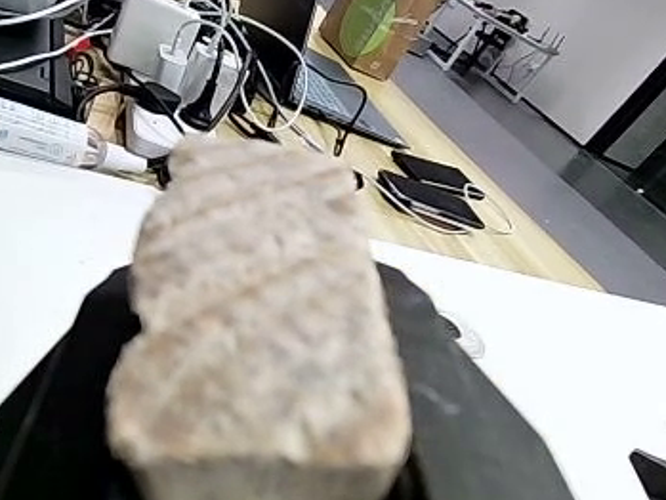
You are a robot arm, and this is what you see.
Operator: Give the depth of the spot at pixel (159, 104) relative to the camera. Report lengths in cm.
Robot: 51.9 cm
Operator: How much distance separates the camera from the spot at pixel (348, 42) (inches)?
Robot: 53.1 in
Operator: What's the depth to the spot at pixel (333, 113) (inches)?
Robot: 35.8 in
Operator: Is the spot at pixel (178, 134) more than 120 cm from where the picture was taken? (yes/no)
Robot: no
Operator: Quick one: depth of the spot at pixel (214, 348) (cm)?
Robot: 6.2 cm
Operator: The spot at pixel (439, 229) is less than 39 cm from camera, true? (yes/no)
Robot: no
